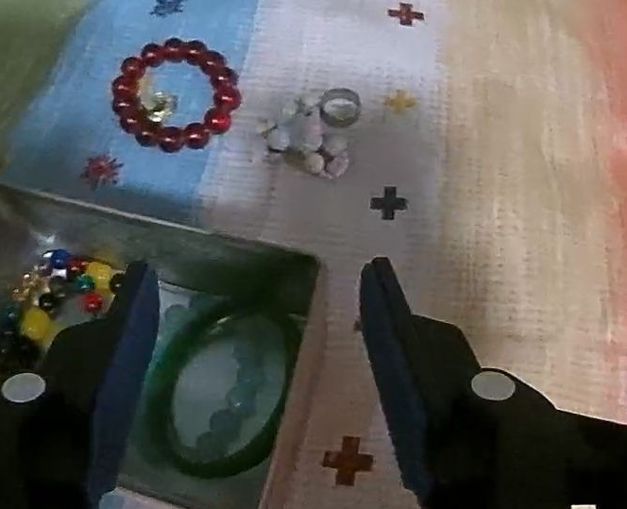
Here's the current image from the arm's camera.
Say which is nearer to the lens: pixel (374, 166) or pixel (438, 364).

Pixel (438, 364)

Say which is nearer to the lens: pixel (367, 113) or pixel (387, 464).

Pixel (387, 464)

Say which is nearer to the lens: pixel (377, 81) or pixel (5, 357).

Pixel (5, 357)

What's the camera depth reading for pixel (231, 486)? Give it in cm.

21.5 cm

